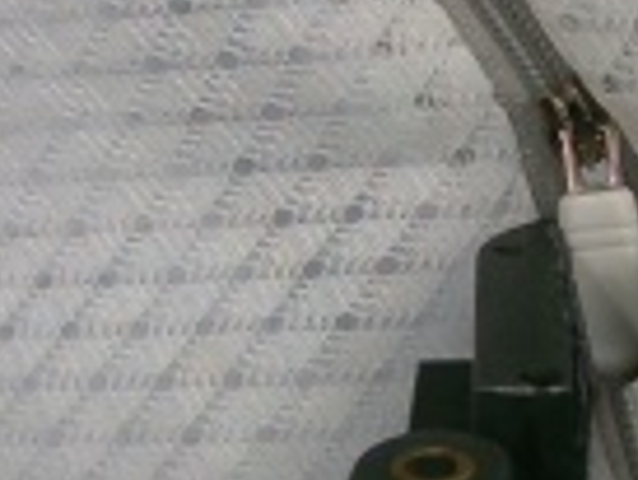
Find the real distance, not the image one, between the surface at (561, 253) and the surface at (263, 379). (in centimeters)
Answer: 3.7 centimeters.
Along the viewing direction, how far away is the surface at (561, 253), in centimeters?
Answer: 9.2 centimeters.
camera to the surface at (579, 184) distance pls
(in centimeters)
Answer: 10.2 centimeters.
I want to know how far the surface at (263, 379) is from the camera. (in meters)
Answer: 0.112 meters.
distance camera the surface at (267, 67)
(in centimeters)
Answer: 10.7 centimeters.
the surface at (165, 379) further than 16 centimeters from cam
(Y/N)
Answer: N.
